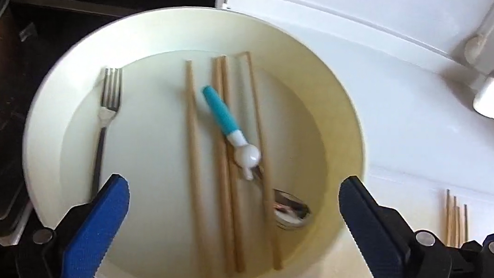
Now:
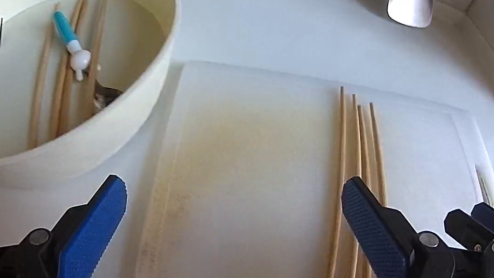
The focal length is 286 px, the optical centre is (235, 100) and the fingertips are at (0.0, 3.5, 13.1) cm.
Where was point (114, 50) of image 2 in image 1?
[276, 144]
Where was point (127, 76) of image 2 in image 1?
[299, 180]
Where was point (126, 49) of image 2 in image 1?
[287, 144]
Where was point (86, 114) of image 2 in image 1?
[269, 227]
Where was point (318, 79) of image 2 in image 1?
[430, 181]
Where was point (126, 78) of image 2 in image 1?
[299, 183]
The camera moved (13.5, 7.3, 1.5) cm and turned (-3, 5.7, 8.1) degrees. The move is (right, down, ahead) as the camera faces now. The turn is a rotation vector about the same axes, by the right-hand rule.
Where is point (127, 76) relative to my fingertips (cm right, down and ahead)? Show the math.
Same point in image 1: (299, 180)
Lens distortion: small
Without the rotation = (299, 180) rotated by (3, -5.7, -8.1) degrees = (278, 155)
Shift in x = 278 - 127 = 151 px
Pixels from centre = 278 - 235 = 43 px
Depth = (focal length * move right - pixels from centre * move ahead) / shift = (286 * 13.5 - 43 * 1.5) / 151 = (3861 - 64.5) / 151 = 3796.5 / 151 = 25.1 cm
Right of the camera ≈ -10.0 cm
Down from the camera ≈ -2.2 cm
From the fingertips = (right, down, depth) - fingertips = (-10.0, -2.2, 25.1) - (0.0, 3.5, 13.1) = (-10.0, -5.7, 12.0) cm
Between the fingers? no
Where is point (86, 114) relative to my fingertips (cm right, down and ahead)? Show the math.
Same point in image 1: (269, 227)
Lens distortion: too large to triangulate
Depth by eye ≈ 20.2 cm
Right of the camera ≈ -11.6 cm
Down from the camera ≈ 1.1 cm
From the fingertips = (right, down, depth) - fingertips = (-11.6, 1.1, 20.2) - (0.0, 3.5, 13.1) = (-11.6, -2.4, 7.1) cm
Between the fingers? no
